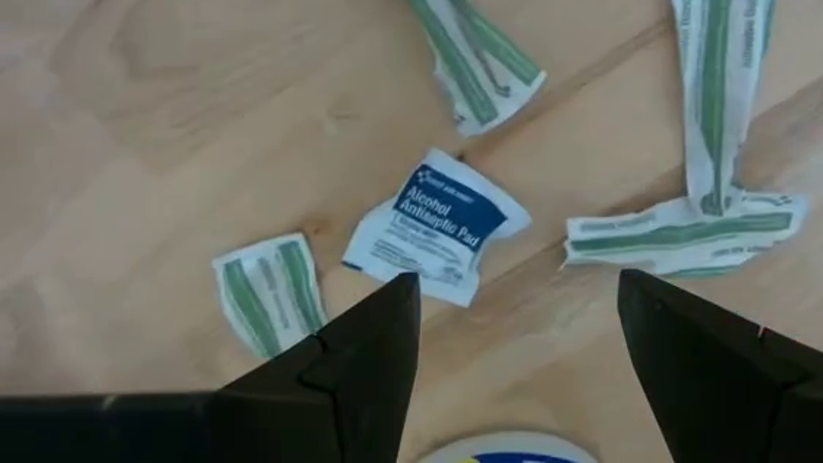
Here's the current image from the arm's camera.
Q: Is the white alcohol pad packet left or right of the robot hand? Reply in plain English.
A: Left, that's it.
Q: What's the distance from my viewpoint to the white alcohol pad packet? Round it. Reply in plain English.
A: Approximately 6 in.
